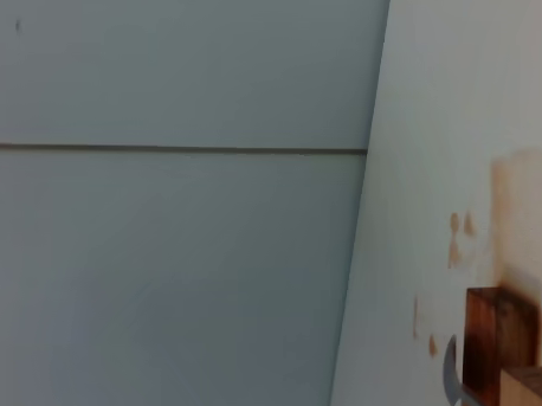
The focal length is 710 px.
I want to know how far the surface at column 349, row 154 is from the camera. No need to be exact. -> 47 centimeters
Is the surface at column 540, row 13 nearer to the camera than the surface at column 155, row 335, or the other way round? -> The surface at column 540, row 13
how far away is the surface at column 188, row 347 from the camera in this shot
No need to be exact. -> 53 centimeters
Quick one: the surface at column 434, row 159 or the surface at column 279, row 107, which is farther out from the camera? -> The surface at column 279, row 107
